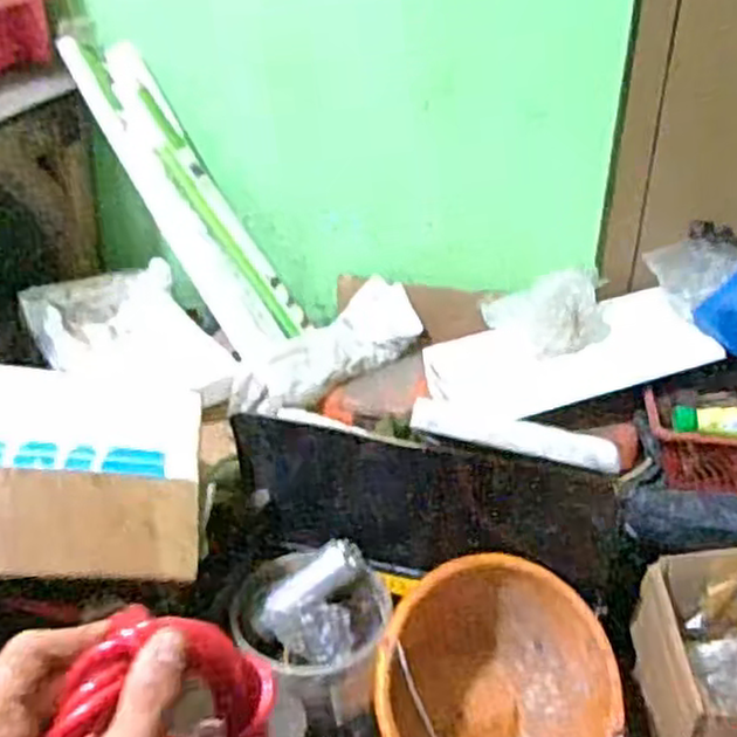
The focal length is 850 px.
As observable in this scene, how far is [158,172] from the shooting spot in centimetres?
107.6

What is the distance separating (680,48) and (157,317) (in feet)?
2.427

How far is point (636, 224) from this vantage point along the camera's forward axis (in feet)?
3.587

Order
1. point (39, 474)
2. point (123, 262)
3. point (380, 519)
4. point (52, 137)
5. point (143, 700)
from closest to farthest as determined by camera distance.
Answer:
point (143, 700)
point (39, 474)
point (380, 519)
point (52, 137)
point (123, 262)

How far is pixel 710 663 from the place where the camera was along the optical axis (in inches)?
36.77

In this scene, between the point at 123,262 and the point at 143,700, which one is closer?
the point at 143,700

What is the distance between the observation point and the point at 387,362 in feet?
3.714

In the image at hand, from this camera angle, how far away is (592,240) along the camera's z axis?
109.7 cm

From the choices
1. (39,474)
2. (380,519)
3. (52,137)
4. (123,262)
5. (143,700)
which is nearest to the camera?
(143,700)

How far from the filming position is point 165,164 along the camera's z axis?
3.524 feet

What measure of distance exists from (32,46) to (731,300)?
0.881m

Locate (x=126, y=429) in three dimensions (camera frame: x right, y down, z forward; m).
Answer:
(-0.228, 0.059, 0.826)

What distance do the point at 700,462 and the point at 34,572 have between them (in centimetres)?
70.6

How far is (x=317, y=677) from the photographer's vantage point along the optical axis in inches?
34.31

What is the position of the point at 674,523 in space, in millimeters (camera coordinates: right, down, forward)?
(356, 180, 967)

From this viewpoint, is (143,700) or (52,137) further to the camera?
(52,137)

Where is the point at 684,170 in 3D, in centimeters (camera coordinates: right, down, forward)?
(40.7, -25.5, 107.6)

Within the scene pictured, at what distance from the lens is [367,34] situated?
0.970m

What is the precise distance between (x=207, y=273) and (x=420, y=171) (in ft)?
0.987

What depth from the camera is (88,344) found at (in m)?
1.108

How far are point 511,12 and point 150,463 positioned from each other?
24.41 inches

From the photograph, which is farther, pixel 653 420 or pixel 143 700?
pixel 653 420

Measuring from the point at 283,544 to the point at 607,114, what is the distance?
2.086 feet
